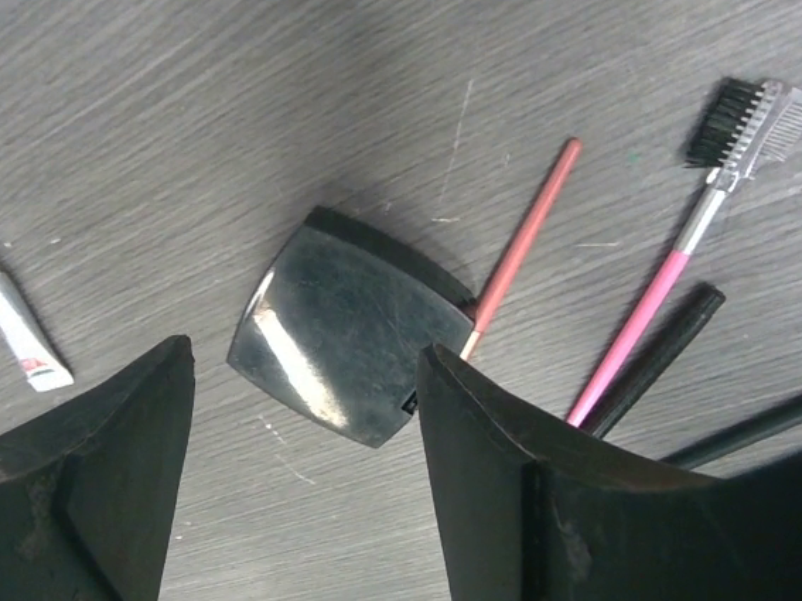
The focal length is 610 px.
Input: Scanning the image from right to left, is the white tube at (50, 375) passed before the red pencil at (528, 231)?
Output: no
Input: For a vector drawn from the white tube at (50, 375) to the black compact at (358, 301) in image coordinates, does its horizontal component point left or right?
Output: right
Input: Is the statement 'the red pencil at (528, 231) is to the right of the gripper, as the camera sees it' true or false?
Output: true
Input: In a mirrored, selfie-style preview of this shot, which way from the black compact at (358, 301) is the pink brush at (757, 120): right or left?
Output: left
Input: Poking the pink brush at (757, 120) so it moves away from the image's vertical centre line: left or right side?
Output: left
